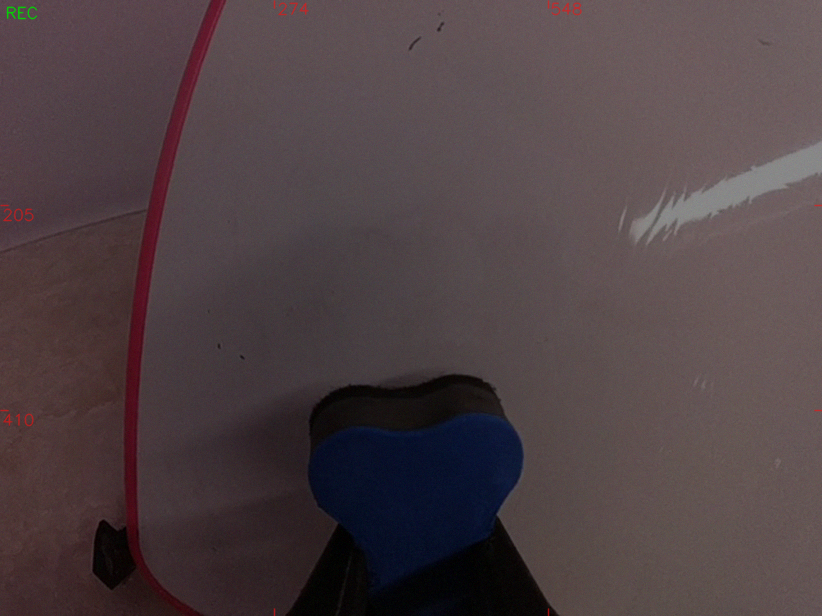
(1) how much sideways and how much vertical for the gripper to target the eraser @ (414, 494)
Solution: left by 1 mm, then up by 15 mm
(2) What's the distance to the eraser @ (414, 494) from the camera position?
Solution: roughly 87 mm
